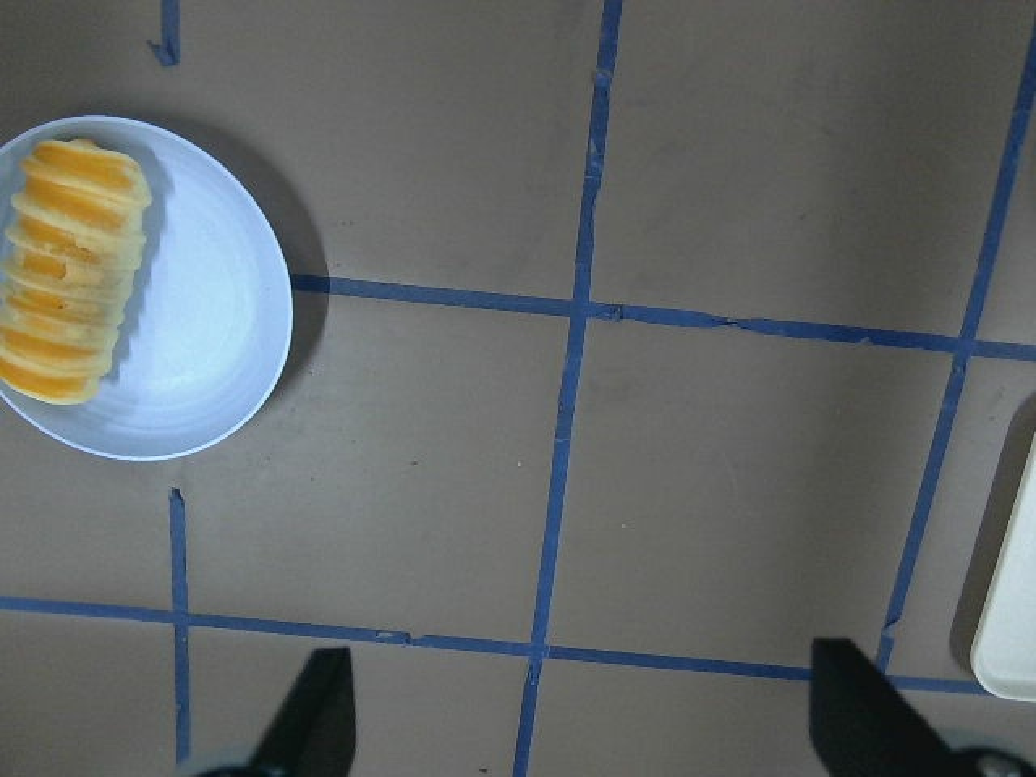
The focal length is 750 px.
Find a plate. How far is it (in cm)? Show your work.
Pixel: (206, 327)
Edges: (146, 123), (146, 460)
Apparent size = 460 - 123 = 337 px
Physical size ≈ 19.9 cm
Depth = focal length · physical size / apparent size = 750 · 19.9 / 337 = 44.3 cm
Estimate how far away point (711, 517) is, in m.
0.50
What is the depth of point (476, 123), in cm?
43.3
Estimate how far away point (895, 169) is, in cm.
43.7
